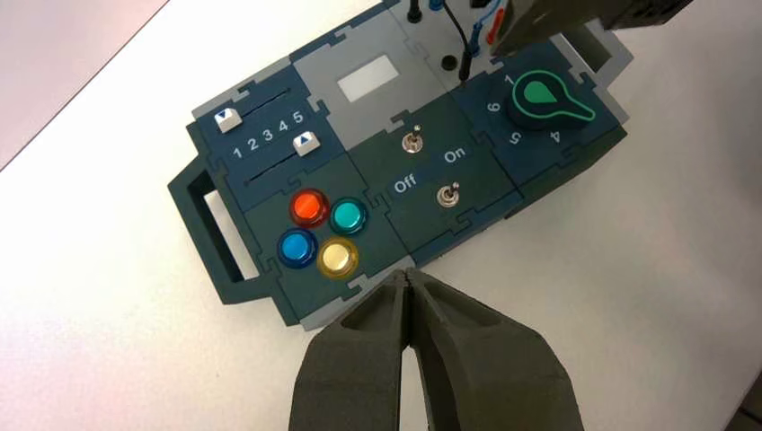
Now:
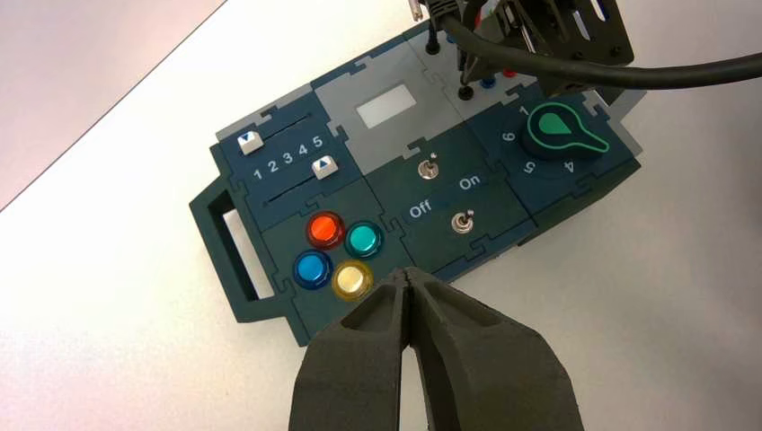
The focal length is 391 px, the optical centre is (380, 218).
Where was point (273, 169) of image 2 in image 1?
[253, 147]
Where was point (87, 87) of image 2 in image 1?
[53, 65]
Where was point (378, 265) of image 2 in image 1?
[364, 243]
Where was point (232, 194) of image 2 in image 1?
[211, 174]
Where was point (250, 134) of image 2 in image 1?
[227, 111]
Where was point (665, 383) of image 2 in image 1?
[649, 349]
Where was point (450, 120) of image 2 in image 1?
[434, 92]
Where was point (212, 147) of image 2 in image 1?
[189, 126]
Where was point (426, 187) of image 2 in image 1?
[410, 161]
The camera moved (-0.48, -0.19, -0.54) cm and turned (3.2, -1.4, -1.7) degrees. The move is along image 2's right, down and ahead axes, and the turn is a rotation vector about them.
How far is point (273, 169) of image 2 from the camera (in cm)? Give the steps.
Same point in image 1: (253, 147)
Lens distortion: small
Without the rotation = (253, 147) rotated by (-3.2, 1.4, 1.7) degrees = (266, 166)
Parallax in x = 266 - 273 = -7 px, too small to triangulate
Depth: about 34.2 cm
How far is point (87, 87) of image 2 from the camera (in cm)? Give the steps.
Same point in image 1: (53, 65)
Lens distortion: small
Without the rotation = (53, 65) rotated by (-3.2, 1.4, 1.7) degrees = (79, 83)
Parallax in x = 79 - 87 = -8 px, too small to triangulate
Depth: about 44.6 cm
